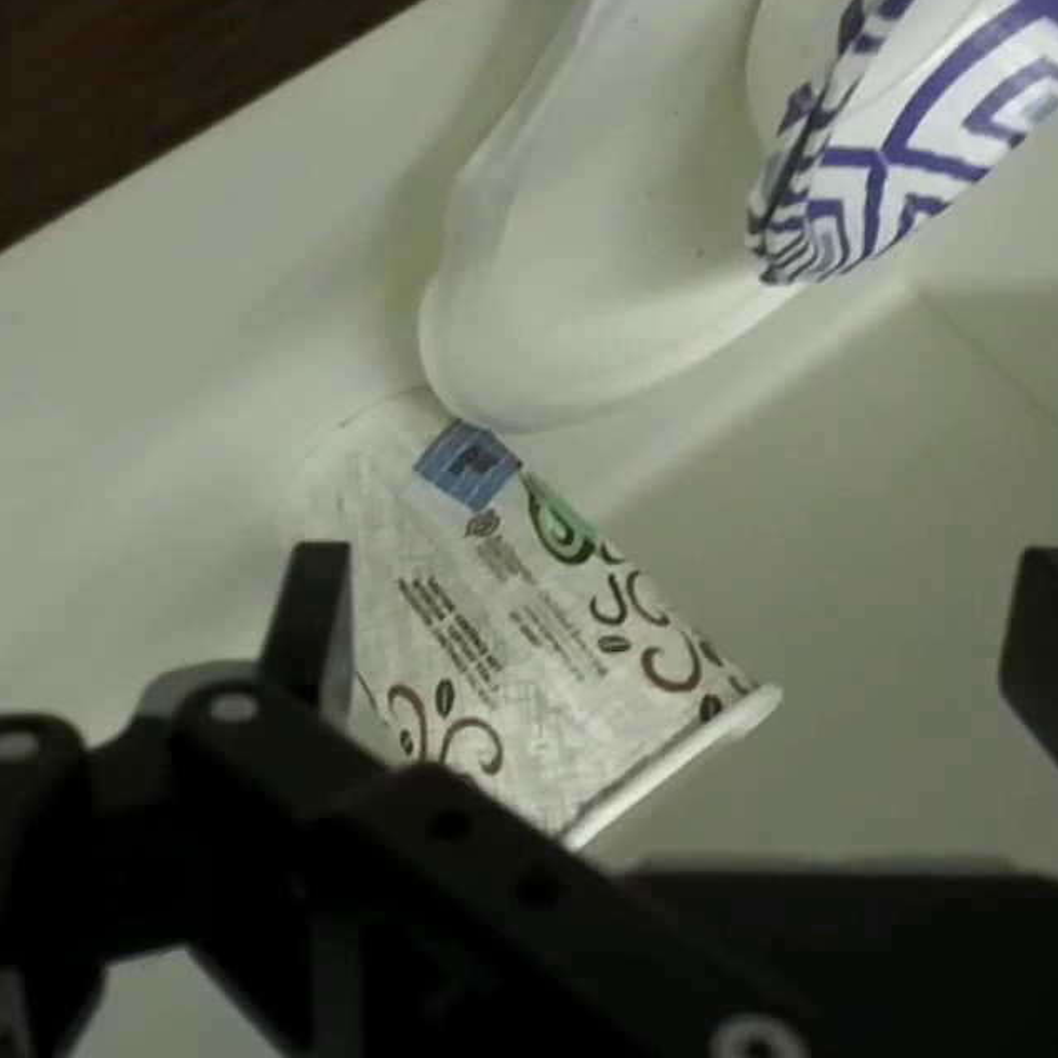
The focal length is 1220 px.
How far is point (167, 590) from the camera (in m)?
0.307
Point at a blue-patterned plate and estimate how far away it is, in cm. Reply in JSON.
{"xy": [872, 164], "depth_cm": 31.8}
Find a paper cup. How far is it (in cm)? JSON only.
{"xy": [545, 685], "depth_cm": 26.4}
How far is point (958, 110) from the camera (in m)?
0.324
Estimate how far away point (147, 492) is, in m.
0.265
